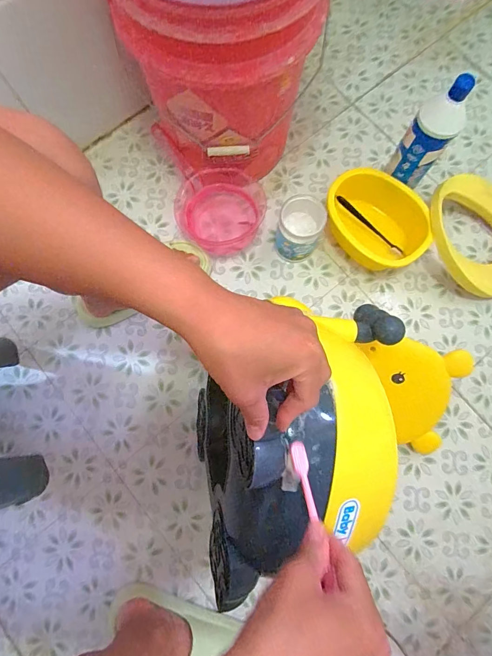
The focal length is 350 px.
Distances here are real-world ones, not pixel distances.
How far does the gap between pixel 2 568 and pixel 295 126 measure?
107.2cm

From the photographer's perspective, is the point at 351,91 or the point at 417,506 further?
the point at 351,91

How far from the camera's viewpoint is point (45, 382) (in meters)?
0.696

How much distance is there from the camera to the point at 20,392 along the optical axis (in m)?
0.693

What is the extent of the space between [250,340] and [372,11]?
107.4cm

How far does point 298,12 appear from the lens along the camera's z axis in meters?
0.427

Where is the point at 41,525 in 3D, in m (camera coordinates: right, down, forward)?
(-0.379, 0.365, 0.643)

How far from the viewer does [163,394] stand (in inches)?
26.90

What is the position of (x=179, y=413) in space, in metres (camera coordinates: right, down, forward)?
(-0.129, 0.166, 0.674)

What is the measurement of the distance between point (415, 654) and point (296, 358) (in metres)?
0.730

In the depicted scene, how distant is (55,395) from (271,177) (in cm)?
64.9

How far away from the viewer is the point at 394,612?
62.1 centimetres

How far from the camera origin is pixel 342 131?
0.799m

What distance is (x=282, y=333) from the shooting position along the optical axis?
22.8 cm

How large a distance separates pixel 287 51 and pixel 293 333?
17.74 inches

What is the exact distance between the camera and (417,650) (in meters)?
0.615

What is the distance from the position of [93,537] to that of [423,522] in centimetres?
61.3

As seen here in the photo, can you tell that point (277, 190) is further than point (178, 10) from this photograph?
Yes

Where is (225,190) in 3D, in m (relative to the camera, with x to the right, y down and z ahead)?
(-0.043, -0.287, 0.729)

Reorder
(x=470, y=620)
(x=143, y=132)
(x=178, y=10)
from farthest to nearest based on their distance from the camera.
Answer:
1. (x=143, y=132)
2. (x=470, y=620)
3. (x=178, y=10)

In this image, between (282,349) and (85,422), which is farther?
(85,422)

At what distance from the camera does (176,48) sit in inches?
17.34

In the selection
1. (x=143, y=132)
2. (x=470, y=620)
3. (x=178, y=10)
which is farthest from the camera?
(x=143, y=132)
